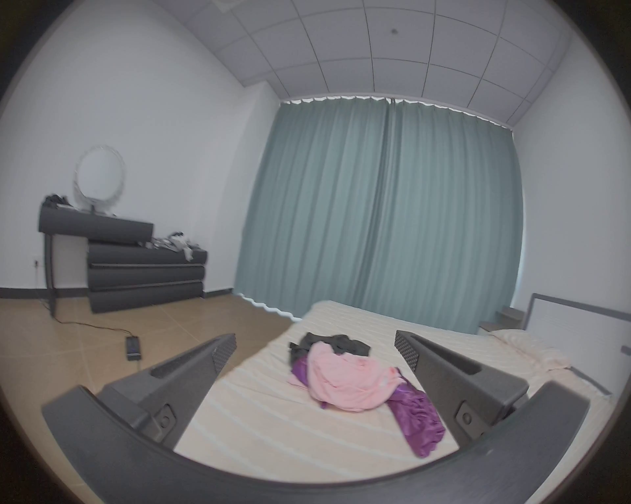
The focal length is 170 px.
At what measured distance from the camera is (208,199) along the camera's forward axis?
170.9 centimetres

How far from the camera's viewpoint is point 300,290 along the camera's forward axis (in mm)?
1827

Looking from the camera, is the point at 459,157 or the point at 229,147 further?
the point at 229,147

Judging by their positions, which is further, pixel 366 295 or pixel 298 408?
pixel 366 295

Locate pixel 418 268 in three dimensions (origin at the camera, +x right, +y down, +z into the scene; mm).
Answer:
(981, 156, 1446)

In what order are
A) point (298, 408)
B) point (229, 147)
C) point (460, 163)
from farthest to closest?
point (229, 147) > point (460, 163) > point (298, 408)

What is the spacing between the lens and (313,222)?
181.1 cm

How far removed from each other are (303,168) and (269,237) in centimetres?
89.9

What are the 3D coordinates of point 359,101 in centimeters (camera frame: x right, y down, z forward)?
(57.6, -192.1, 168.7)

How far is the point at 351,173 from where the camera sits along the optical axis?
1689 mm

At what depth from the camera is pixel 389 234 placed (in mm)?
1547

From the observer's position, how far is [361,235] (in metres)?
1.635

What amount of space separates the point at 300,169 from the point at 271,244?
955 millimetres

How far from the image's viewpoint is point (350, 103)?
172.8cm

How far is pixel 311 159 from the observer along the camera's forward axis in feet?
6.048

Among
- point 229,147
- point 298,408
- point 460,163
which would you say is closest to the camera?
point 298,408

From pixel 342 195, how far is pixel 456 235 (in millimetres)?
1215

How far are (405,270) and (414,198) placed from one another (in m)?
0.706

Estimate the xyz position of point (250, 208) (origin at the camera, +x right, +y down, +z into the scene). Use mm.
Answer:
(-819, -558, 2070)

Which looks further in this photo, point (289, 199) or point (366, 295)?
point (289, 199)

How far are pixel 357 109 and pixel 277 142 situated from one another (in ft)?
3.652

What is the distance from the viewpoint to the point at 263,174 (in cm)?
204.8

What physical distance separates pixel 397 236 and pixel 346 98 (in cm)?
192.3
